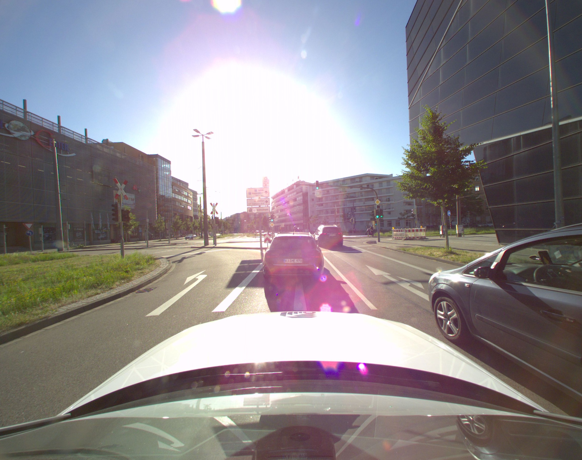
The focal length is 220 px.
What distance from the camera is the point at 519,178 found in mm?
11545

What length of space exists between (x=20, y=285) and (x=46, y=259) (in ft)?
45.5

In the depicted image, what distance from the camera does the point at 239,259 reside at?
11728 millimetres

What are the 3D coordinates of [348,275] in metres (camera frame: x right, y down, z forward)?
(1.75, 1.51, 7.14)

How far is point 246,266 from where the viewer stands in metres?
9.09

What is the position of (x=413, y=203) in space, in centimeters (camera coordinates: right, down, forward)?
(4150, -861, 7646)

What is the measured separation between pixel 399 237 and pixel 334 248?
9.69m

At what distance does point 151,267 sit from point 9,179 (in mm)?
47592

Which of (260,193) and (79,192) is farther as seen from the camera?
(79,192)

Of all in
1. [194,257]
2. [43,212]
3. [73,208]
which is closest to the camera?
[194,257]

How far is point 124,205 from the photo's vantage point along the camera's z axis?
1869 inches

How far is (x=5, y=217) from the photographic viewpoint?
34.0 m

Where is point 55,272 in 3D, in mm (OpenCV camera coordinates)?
(-9815, 1769, 8910)

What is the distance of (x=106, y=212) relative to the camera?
5227 cm

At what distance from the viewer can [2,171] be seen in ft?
112

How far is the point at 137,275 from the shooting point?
7.91 m

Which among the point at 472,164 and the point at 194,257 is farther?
the point at 194,257

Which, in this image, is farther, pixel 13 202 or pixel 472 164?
pixel 13 202

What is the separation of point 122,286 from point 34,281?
4117 mm

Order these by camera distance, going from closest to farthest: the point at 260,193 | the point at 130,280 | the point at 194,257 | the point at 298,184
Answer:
the point at 130,280
the point at 194,257
the point at 260,193
the point at 298,184

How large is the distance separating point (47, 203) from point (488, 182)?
209ft

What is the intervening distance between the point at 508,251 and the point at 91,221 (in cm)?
6309

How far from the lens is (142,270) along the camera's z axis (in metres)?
8.79
